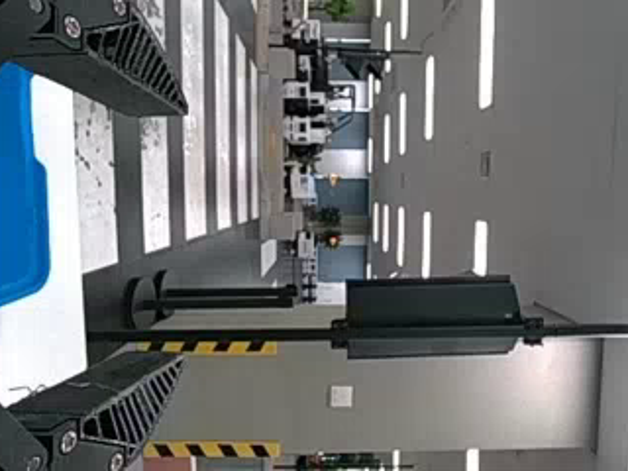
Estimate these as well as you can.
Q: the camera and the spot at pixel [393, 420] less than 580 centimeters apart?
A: Yes.
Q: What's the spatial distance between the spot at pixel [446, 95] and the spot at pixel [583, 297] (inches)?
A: 152.5 inches or so.
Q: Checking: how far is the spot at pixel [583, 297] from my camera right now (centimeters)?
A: It's roughly 261.4 centimeters from the lens.
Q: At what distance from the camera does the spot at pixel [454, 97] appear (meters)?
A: Close to 5.371 meters.
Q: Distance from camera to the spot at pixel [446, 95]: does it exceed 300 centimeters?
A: Yes.
